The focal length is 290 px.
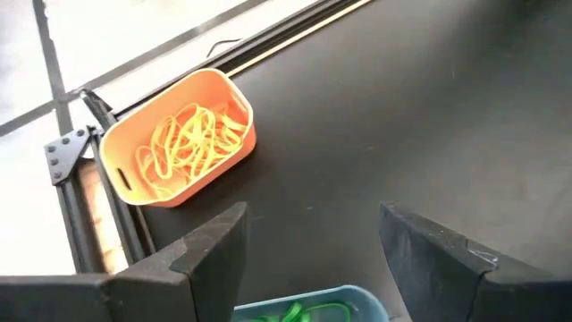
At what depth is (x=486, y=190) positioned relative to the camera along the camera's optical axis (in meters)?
0.295

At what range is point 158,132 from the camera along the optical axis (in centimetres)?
33.8

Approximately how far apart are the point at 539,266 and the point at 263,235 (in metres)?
0.264

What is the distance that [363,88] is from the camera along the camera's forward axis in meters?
0.355

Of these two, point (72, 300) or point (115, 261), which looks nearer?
point (72, 300)

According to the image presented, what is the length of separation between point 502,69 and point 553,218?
177 mm

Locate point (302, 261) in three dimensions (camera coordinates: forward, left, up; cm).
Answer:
(29.5, -1.4, -9.9)

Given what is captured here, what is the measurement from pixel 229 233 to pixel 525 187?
333 millimetres

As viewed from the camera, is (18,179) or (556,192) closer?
(556,192)

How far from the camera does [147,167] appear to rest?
328 millimetres

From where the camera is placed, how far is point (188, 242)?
0.237 feet

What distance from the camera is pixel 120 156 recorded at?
1.050 feet

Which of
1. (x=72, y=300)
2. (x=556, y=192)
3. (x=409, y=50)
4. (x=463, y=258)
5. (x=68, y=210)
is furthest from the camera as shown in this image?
(x=409, y=50)

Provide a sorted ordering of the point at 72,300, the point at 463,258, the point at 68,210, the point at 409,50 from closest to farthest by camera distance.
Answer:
the point at 72,300 → the point at 463,258 → the point at 68,210 → the point at 409,50

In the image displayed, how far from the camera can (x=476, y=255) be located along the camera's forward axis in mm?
65

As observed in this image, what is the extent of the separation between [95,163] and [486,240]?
1.494ft

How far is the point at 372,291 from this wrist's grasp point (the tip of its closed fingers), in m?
0.209

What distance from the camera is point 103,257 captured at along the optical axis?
31.7 centimetres

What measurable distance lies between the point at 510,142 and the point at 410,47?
0.530 ft

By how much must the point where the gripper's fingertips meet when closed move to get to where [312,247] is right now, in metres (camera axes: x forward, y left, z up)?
(0.189, -0.014, -0.067)

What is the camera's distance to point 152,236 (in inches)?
12.78

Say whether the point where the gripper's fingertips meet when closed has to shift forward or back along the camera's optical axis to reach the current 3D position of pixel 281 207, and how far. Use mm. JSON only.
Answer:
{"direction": "forward", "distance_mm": 207}

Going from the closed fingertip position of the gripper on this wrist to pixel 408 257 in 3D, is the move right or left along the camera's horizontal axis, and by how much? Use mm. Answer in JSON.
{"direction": "right", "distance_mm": 25}

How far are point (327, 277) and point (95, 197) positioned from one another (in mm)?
292

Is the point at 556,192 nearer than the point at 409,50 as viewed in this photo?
Yes

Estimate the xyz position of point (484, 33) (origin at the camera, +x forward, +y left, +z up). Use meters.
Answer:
(0.362, -0.248, 0.165)

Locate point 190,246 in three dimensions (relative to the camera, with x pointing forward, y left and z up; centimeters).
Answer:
(7.0, 2.4, -2.0)
